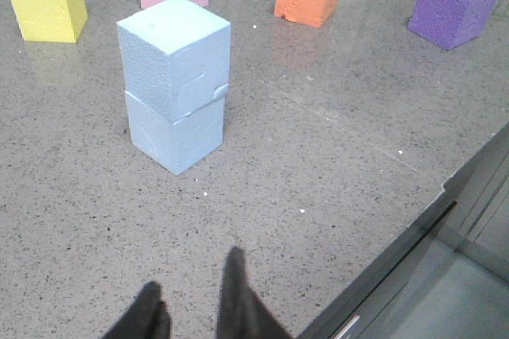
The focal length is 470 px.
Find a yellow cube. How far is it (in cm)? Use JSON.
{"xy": [44, 19], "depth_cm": 52.9}
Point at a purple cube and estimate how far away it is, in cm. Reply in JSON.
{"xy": [448, 23], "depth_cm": 52.2}
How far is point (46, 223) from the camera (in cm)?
37.5
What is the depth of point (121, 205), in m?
0.386
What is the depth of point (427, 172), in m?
0.410
